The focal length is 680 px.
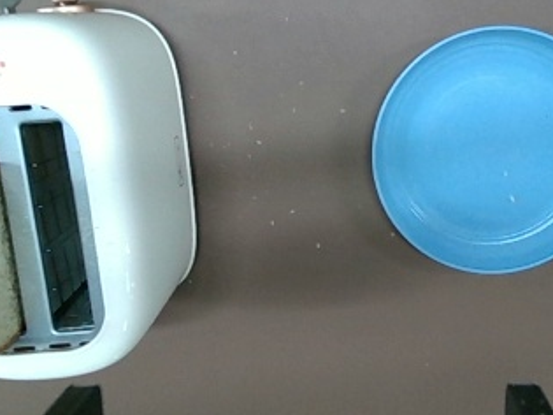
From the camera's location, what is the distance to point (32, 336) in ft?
1.449

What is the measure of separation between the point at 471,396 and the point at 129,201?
0.358 meters

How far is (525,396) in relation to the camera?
0.463 feet

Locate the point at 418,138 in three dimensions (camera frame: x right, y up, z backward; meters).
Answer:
(0.115, 0.056, -0.537)

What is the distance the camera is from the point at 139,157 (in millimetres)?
436

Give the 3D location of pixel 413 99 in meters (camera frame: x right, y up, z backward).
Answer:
(0.109, 0.086, -0.526)

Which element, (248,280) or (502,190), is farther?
(248,280)

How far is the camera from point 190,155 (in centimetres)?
56.6

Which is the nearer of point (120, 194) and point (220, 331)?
point (120, 194)

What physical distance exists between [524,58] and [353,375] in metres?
0.305

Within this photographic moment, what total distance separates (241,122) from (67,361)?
0.222 meters

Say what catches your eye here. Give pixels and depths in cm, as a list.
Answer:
- white toaster (143,153): 44.5 cm
- blue plate (497,150): 53.5 cm

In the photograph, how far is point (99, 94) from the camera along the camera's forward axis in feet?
1.315

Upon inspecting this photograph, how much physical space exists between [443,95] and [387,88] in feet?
0.149

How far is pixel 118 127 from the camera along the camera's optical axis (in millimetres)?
413

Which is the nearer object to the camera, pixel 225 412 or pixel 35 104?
pixel 35 104

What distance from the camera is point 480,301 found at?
57.7cm

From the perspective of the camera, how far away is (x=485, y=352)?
58.9cm
